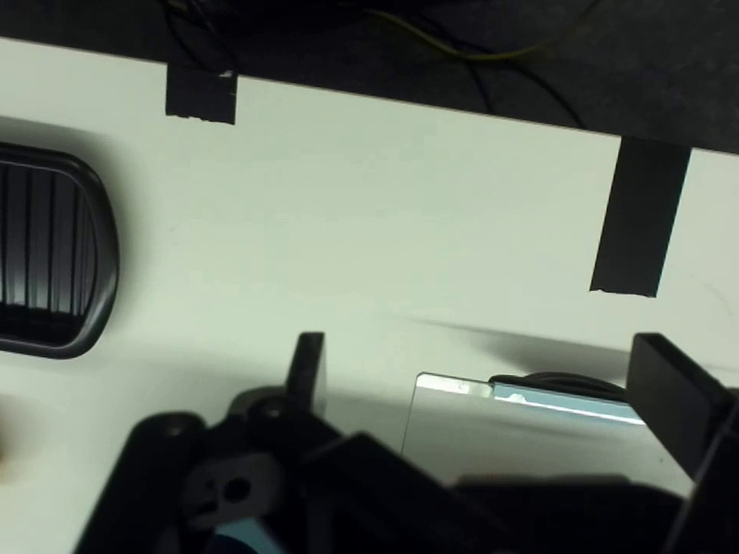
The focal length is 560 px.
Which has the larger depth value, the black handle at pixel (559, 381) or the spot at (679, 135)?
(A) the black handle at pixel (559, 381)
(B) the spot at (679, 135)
(B)
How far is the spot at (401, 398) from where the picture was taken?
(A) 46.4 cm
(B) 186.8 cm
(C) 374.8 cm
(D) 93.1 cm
(A)
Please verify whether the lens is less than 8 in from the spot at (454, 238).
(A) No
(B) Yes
(A)
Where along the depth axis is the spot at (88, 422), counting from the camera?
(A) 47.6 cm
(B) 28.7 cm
(A)
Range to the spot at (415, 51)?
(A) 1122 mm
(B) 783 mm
(A)
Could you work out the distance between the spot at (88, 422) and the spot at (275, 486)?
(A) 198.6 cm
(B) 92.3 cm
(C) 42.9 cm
(C)
